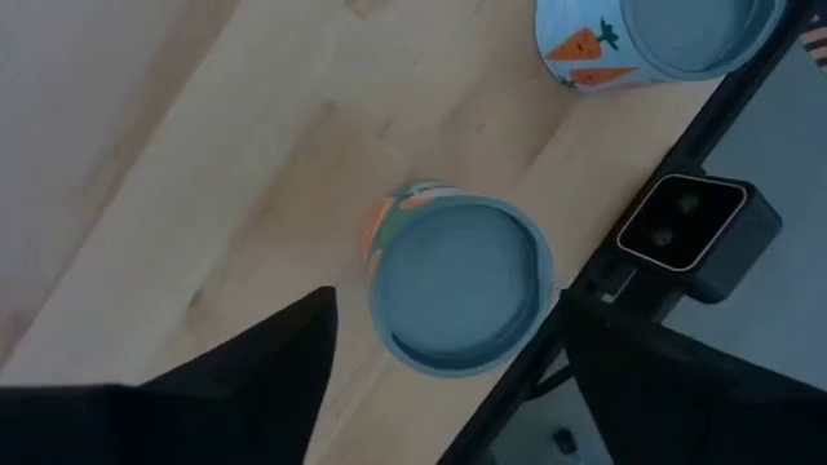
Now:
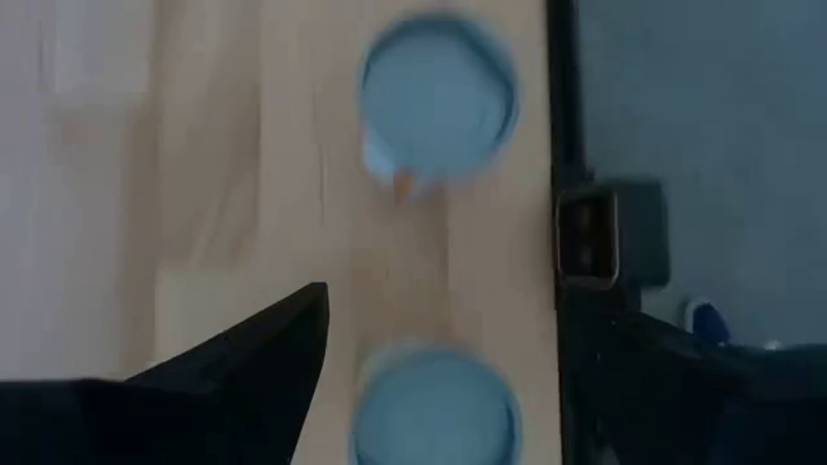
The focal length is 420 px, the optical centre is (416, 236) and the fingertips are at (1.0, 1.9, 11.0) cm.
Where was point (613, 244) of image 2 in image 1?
[709, 240]
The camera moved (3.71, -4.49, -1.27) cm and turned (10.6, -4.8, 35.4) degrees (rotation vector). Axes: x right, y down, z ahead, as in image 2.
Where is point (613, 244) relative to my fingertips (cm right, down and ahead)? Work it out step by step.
In image 1: (709, 240)
Lens distortion: small
With the camera's turn undone = (709, 240) rotated by (-10.6, 4.8, -35.4) degrees = (724, 126)
Parallax in y = 126 − 244 = -118 px
Pixels from centre = 126 − 236 = -110 px
Depth = (focal length × move down − pixels from centre × move ahead) ÷ parallax = (420 × (-4.49) − (-110) × (-1.27)) ÷ (-118) = (-1885.8 − 139.7) ÷ (-118) = -2025.5 ÷ (-118) = 17.2 cm
Right of the camera = (x − centre x) × depth ÷ focal length = (613 − 416) × 17.2 ÷ 420 = 8.1 cm
Down from the camera = (y − centre y) × depth ÷ focal length = (244 − 236) × 17.2 ÷ 420 = 0.3 cm
From the fingertips = (right, down, depth) − fingertips = (8.1, 0.3, 17.2) − (1.0, 1.9, 11.0) = (7.1, -1.6, 6.2) cm
Would closing now pinch that exact spot? no
